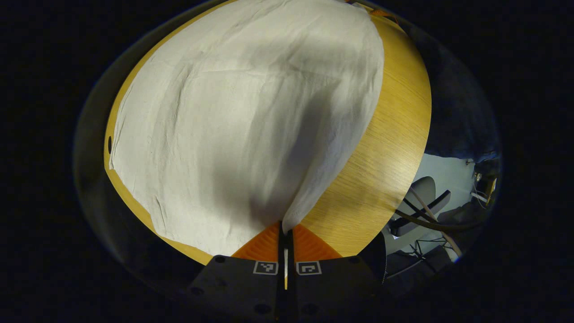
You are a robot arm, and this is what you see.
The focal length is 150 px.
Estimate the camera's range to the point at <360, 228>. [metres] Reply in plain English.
Along the camera's viewing axis, the point at <360, 228> is 0.165 m out.

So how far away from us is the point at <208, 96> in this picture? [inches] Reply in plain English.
From the lens, the point at <208, 96> is about 5.3 in away.

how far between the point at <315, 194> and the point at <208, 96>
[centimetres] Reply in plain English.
The point at <315, 194> and the point at <208, 96> are 17.8 cm apart.

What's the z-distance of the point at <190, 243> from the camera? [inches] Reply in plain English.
The point at <190, 243> is at a depth of 7.6 in.

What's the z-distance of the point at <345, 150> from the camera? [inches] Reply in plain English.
Measured from the camera, the point at <345, 150> is 5.5 in away.

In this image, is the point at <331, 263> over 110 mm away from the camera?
No.

